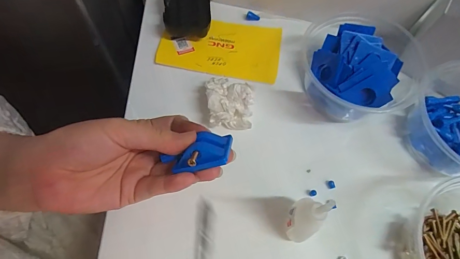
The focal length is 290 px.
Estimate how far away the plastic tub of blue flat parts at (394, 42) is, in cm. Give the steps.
Endpoints: (303, 69), (426, 69)
Physical span ≈ 12.7 cm
Span in pixels = 426 − 303 = 123 px
Depth = focal length × physical span ÷ span in pixels = 290 × 12.7 ÷ 123 = 29.9 cm
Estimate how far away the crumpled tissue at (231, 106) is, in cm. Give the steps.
Endpoints: (227, 78), (227, 128)
Physical span ≈ 5.1 cm
Span in pixels = 128 − 78 = 50 px
Depth = focal length × physical span ÷ span in pixels = 290 × 5.1 ÷ 50 = 29.6 cm
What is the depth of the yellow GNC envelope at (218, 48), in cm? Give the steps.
Endpoints: (160, 40), (279, 56)
Physical span ≈ 13.9 cm
Span in pixels = √((279 − 160)² + (56 − 40)²) = 120 px
Depth = focal length × physical span ÷ span in pixels = 290 × 13.9 ÷ 120 = 33.6 cm
